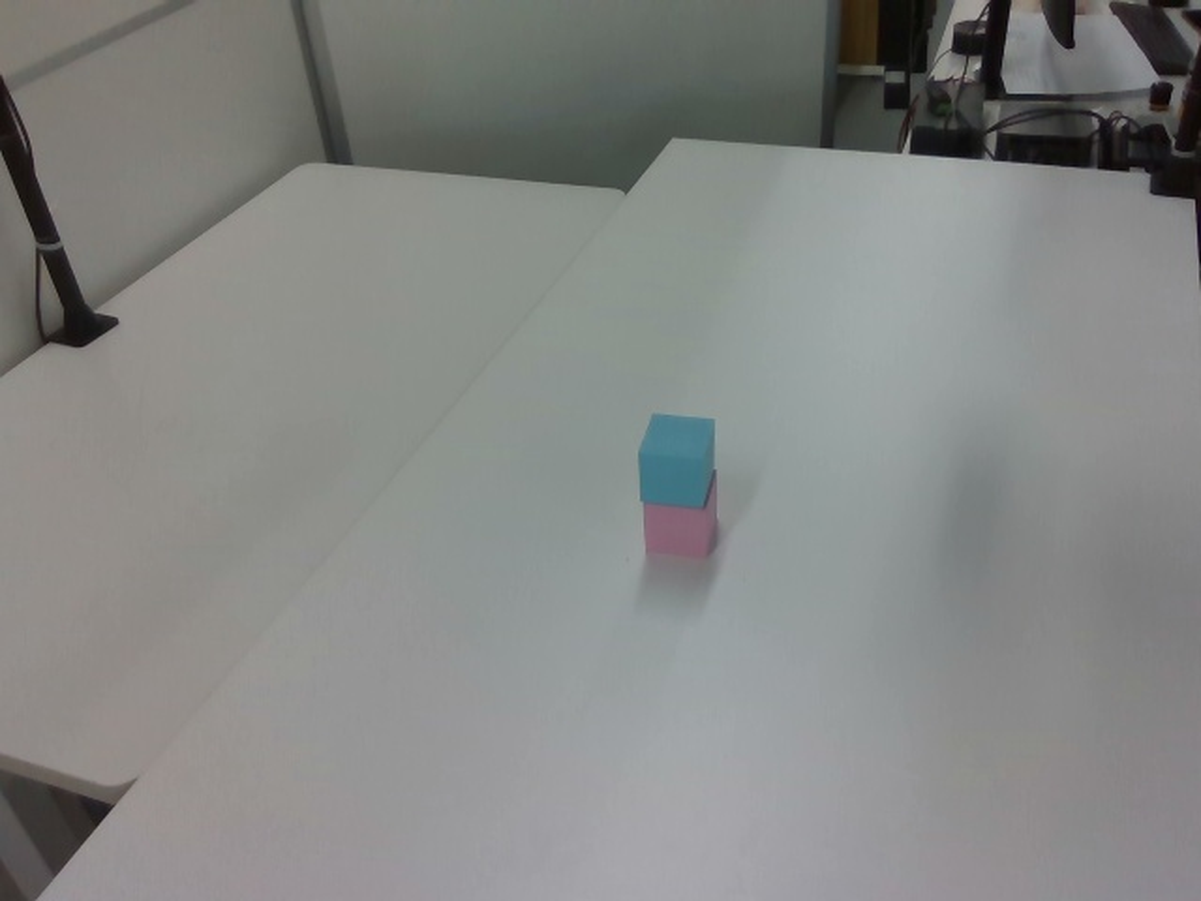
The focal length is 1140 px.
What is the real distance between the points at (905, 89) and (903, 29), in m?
0.062
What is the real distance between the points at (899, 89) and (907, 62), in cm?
3.2
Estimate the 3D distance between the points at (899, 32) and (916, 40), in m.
0.038
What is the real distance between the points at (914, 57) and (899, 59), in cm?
12.1
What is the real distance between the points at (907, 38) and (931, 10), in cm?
9.7
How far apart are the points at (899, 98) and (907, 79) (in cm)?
1.6
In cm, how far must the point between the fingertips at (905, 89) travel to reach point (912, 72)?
4.4
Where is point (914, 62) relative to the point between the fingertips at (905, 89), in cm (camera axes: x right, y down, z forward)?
1.6, -3.3, 2.6
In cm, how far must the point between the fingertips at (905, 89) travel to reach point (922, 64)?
4.5
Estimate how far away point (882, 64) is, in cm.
96.5
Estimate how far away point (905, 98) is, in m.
0.999
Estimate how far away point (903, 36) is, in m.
0.947
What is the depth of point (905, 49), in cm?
95.1
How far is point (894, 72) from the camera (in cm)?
98.1
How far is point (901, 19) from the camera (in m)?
0.941
